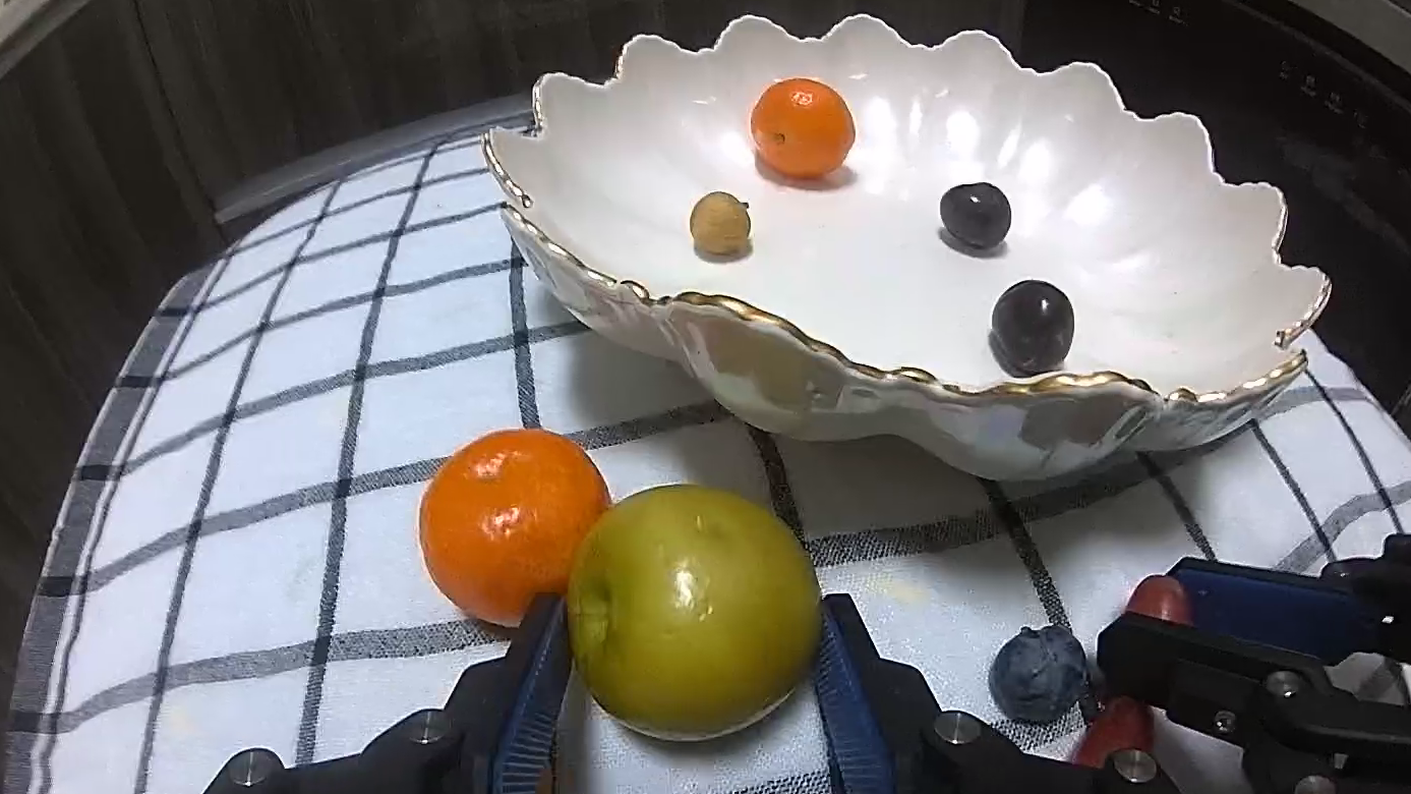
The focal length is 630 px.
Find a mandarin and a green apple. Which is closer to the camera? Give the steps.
Mandarin: at (510, 539), depth: about 12.0 cm
Green apple: at (693, 610), depth: about 9.6 cm
Comparison: 9.6 < 12.0
Closer: green apple
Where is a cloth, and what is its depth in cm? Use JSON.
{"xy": [291, 391], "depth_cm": 19.8}
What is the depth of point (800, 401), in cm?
11.5
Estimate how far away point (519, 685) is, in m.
0.089
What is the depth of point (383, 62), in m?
0.491
